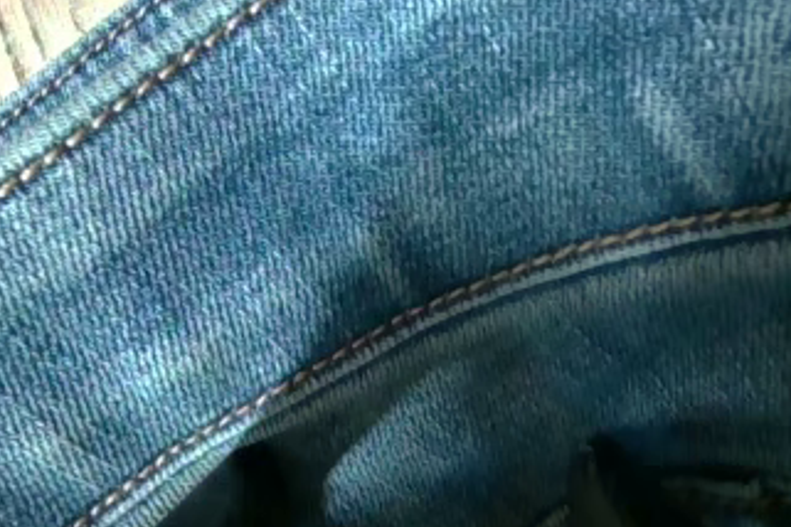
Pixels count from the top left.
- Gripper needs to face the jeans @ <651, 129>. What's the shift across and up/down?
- 2.4 cm right / 4.3 cm up
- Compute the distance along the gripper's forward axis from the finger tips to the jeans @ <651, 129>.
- 0.7 cm
